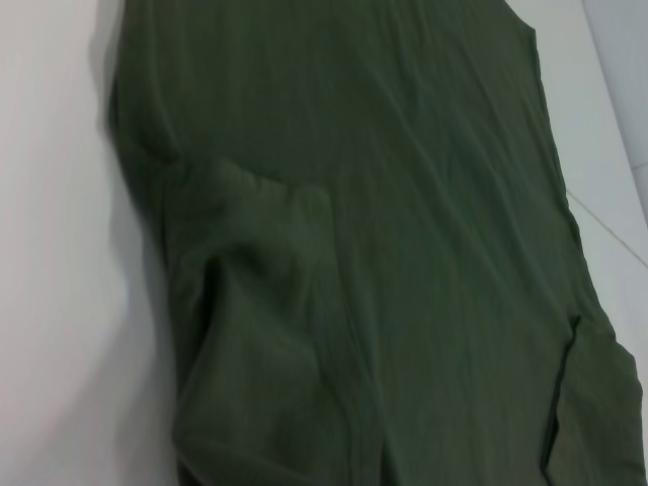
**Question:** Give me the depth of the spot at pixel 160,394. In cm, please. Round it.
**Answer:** 21

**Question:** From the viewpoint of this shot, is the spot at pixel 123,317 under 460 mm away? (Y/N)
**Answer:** Y.

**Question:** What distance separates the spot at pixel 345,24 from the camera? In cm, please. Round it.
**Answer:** 39

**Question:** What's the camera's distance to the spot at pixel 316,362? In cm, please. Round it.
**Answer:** 26

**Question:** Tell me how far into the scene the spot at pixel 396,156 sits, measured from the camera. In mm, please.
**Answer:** 385

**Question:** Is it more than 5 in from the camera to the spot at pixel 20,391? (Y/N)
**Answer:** Y.

